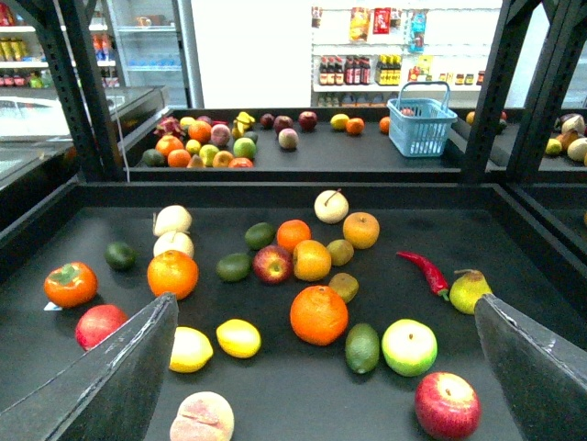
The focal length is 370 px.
Determine whether the green-white apple seen at (408, 342) is wider than 20 cm.
=> No.
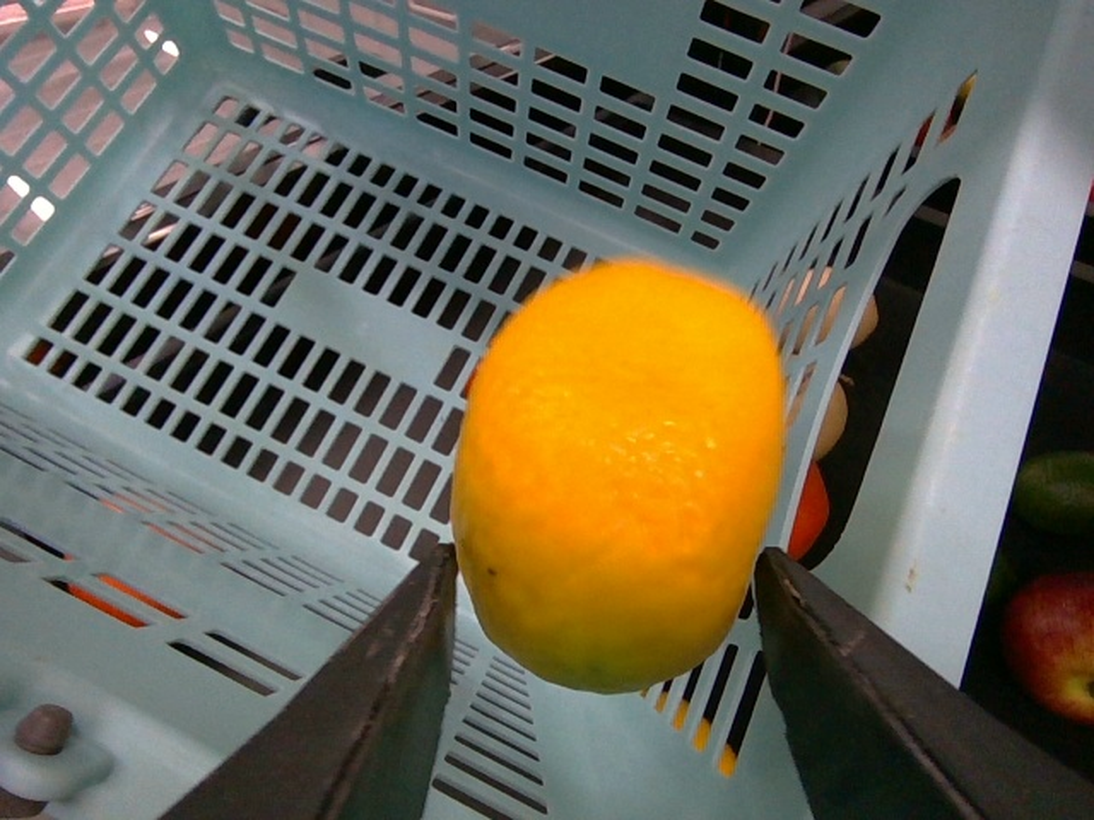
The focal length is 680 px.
Determine whether the deeper golden lemon is wider than 2 cm.
=> Yes.
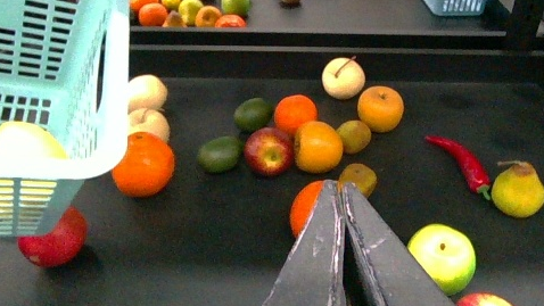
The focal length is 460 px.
Determine whether the large orange seen at (316, 141) is wider than 10 cm.
=> No.
